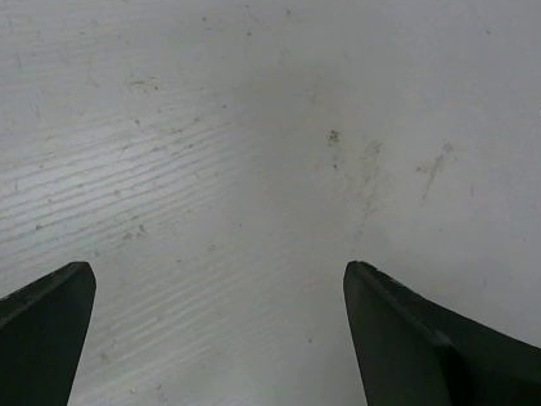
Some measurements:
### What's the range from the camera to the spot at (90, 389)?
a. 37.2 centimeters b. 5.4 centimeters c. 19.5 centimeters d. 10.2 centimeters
c.

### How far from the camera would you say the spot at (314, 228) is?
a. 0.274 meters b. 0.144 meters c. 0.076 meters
a.

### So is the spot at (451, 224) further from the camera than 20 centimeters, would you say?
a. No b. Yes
b.

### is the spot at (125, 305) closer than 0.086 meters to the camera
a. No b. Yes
a.

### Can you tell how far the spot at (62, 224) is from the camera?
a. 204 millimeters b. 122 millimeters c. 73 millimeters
a.

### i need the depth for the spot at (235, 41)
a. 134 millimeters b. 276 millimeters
b.

